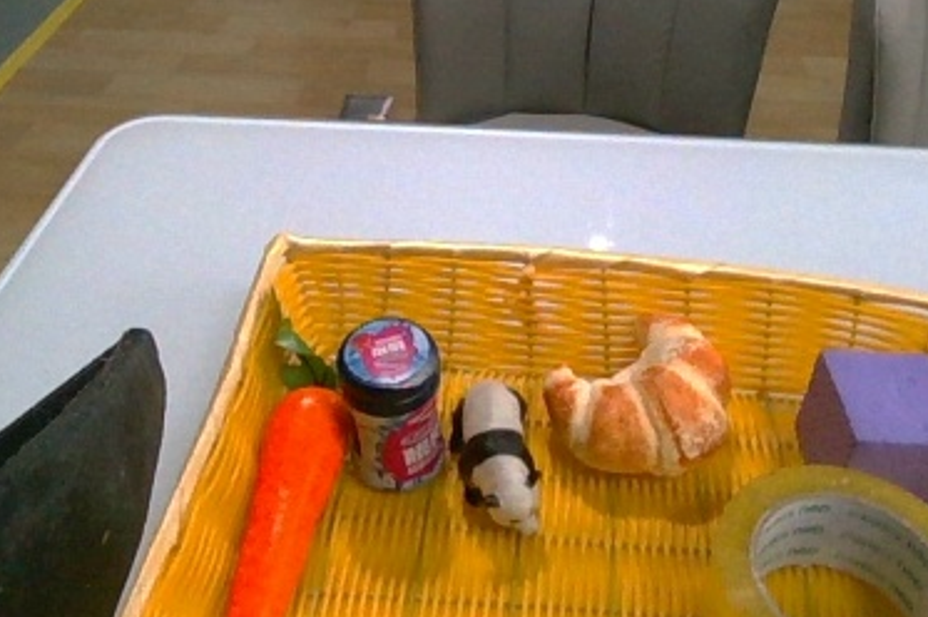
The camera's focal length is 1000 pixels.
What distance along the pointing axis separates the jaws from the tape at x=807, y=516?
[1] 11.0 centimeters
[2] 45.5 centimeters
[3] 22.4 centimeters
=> [3] 22.4 centimeters
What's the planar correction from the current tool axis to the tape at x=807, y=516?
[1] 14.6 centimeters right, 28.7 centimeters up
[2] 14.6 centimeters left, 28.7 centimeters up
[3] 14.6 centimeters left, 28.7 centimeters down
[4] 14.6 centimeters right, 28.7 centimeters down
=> [4] 14.6 centimeters right, 28.7 centimeters down
